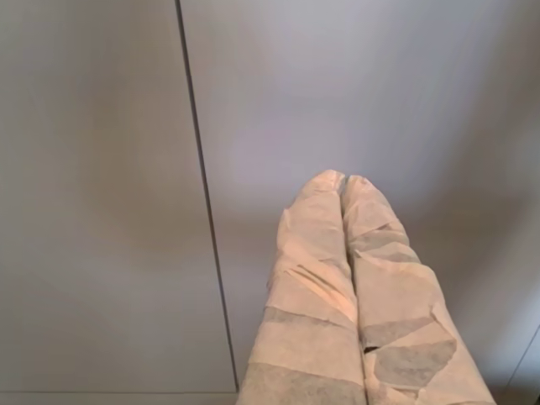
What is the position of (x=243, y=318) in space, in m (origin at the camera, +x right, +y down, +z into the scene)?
(-0.038, 0.162, 0.758)

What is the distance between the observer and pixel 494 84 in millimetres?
502

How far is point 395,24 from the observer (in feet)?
1.521

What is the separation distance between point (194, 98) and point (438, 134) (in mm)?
241

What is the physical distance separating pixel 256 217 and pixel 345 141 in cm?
13.9

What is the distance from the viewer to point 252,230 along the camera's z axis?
63.4 cm

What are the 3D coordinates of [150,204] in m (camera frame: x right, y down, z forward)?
(-0.131, 0.003, 0.605)

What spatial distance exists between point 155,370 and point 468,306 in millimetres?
478

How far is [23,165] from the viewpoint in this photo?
1.850ft

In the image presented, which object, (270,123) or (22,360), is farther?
(22,360)

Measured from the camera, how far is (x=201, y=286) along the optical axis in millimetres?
706

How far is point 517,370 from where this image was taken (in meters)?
0.852

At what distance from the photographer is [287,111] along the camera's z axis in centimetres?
52.3

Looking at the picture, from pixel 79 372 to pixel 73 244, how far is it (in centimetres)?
30.4

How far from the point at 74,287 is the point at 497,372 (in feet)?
2.148

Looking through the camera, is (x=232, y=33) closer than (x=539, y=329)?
Yes

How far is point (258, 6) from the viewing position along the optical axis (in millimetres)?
454

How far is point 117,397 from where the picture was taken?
0.911 m

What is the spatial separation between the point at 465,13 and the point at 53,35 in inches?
13.64

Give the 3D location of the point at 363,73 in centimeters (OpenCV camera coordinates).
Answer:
(8.4, -11.6, 49.5)

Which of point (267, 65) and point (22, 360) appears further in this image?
point (22, 360)
